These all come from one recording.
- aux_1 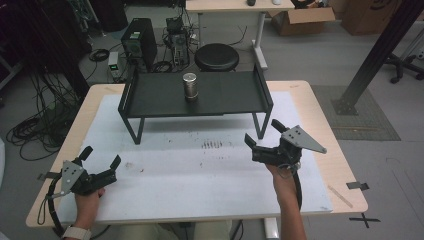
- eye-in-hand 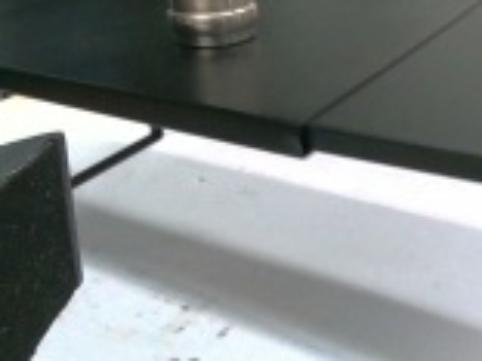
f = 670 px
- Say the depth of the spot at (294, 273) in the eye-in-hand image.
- The depth is 0.40 m.
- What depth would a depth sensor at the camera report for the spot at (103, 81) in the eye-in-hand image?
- Around 0.28 m.
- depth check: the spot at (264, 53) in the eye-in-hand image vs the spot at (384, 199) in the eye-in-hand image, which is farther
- The spot at (384, 199) in the eye-in-hand image is further.
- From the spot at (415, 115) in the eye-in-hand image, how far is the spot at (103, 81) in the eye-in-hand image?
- About 0.13 m apart.
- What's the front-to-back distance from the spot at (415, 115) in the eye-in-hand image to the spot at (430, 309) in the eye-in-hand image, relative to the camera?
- The gap is 0.13 m.
